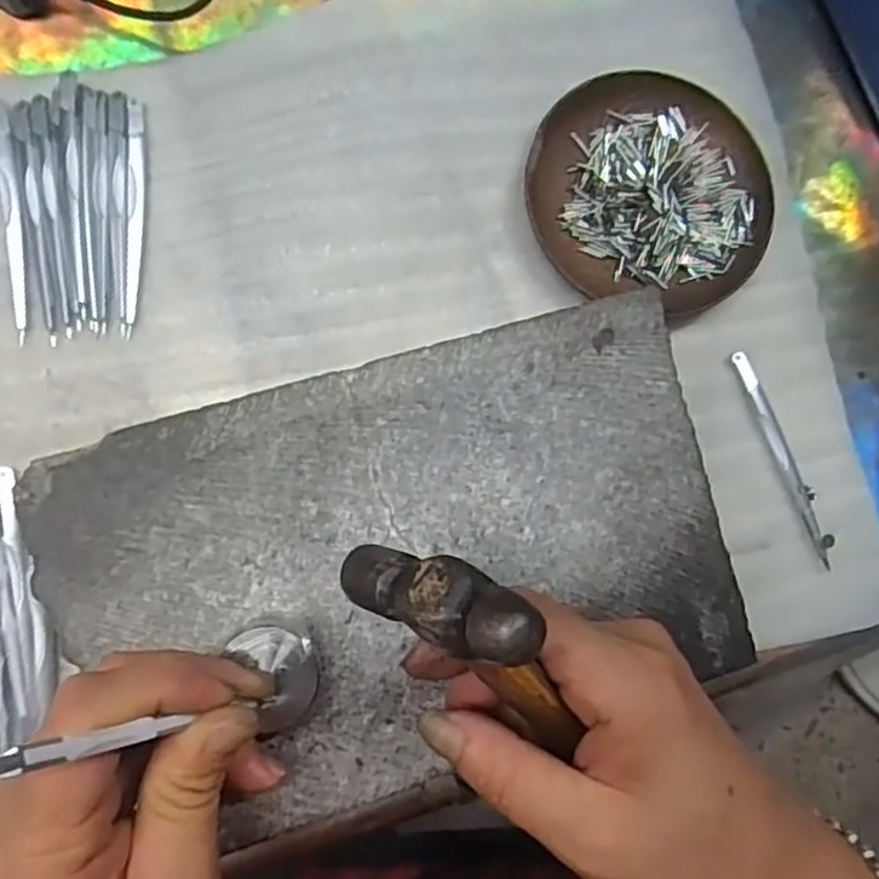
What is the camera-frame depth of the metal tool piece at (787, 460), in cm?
34.2
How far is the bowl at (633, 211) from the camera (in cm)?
34.4
